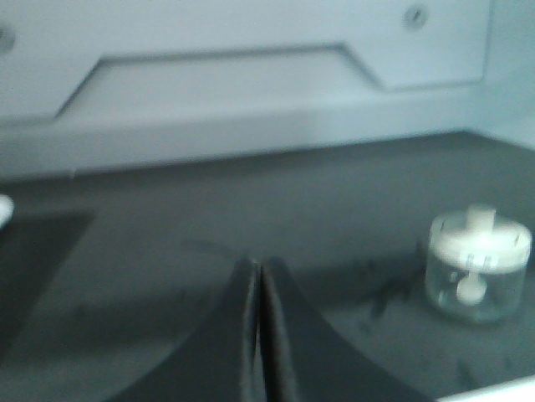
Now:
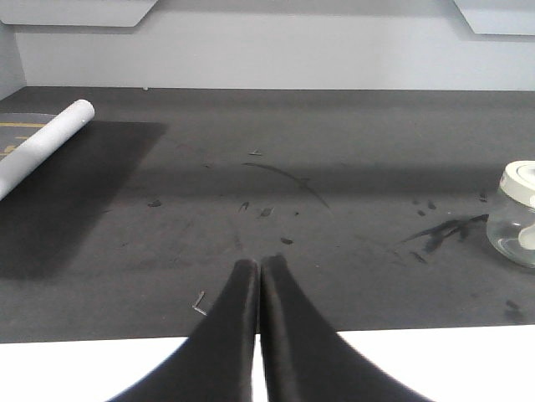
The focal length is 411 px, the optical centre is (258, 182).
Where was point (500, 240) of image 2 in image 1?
[440, 298]
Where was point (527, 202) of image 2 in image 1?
[458, 256]
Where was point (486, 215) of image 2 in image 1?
[423, 270]
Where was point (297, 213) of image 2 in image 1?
hidden
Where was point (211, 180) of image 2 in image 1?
[144, 272]
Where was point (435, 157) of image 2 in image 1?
[369, 211]
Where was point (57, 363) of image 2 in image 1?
out of view
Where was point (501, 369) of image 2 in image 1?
out of view
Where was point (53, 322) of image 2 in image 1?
out of view
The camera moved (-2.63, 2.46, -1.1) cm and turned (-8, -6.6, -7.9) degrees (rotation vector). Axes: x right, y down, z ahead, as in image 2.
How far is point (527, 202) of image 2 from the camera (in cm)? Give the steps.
In image 1: (458, 256)
Lens distortion: small
Corrected for the turn = (458, 256) rotated by (8, 6.6, 7.9) degrees = (506, 232)
Disparity in y = 232 - 202 = 30 px
Pixels from centre = 232 - 182 = 50 px
Depth = (focal length · move down - pixels from centre · move ahead) / disparity = (411 · 2.46 - 50 · (-1.1)) / 30 = (1011.06 - (-55)) / 30 = 1066.06 / 30 = 35.5 cm
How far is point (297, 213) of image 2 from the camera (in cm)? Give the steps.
In image 1: hidden, so can't triangulate
Estimated depth ≈ 46.6 cm
